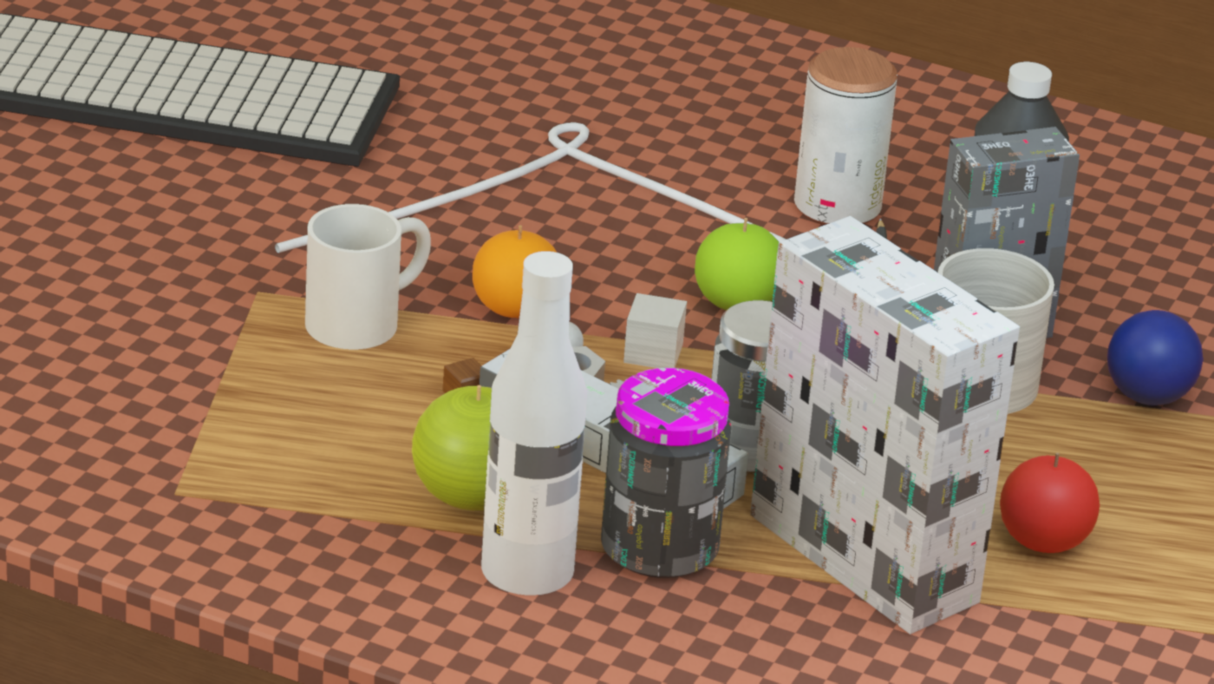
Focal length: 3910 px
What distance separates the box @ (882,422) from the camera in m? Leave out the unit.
2.46
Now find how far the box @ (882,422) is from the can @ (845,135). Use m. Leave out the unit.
0.47
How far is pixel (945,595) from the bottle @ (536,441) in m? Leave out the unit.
0.29
